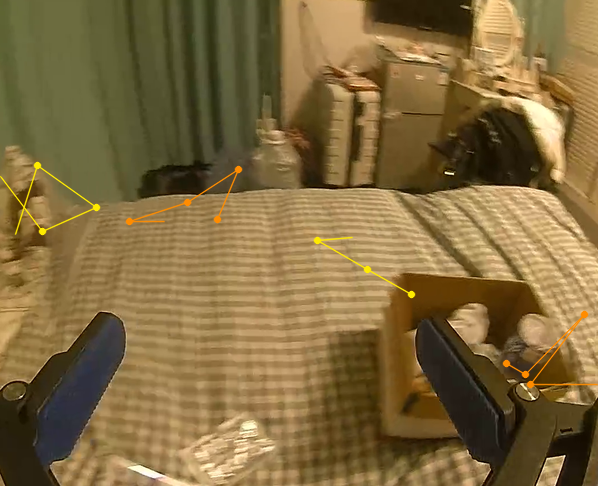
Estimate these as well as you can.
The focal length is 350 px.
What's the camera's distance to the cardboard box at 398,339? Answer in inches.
About 14.7 in
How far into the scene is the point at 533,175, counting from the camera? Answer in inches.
About 47.6 in
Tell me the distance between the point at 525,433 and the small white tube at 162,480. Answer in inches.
About 14.7 in
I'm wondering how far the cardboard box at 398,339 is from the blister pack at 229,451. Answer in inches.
About 9.1 in
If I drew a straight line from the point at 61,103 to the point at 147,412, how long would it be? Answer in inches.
About 45.6 in
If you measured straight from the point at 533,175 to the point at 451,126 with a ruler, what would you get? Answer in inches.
About 32.0 in
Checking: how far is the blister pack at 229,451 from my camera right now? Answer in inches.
About 14.0 in
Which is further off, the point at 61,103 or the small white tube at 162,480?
The point at 61,103
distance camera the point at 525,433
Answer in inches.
About 2.2 in
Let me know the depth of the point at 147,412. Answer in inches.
About 14.7 in
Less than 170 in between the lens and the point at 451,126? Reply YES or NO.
YES
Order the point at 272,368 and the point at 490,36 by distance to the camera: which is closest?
The point at 272,368
